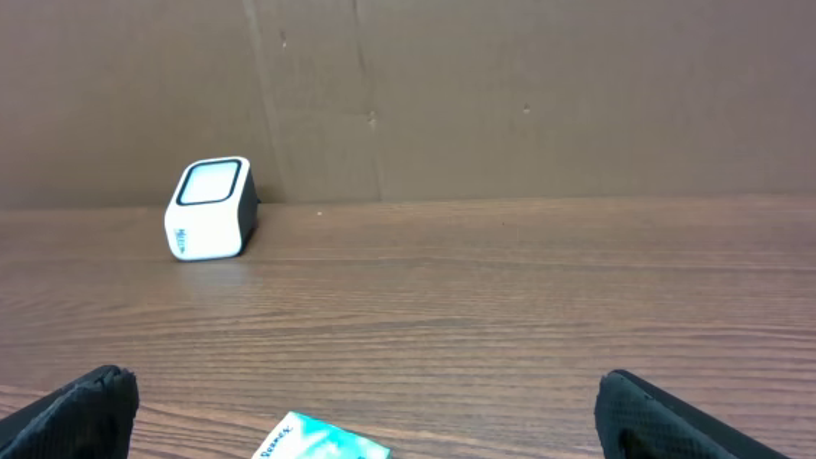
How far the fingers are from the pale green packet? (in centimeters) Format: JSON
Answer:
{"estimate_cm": 19.9}
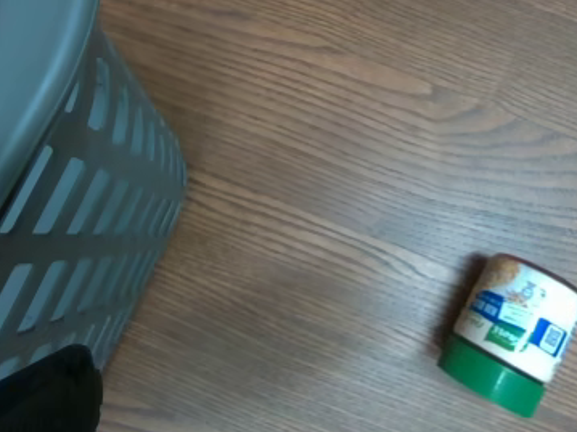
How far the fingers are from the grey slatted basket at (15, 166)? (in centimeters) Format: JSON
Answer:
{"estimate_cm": 7.6}
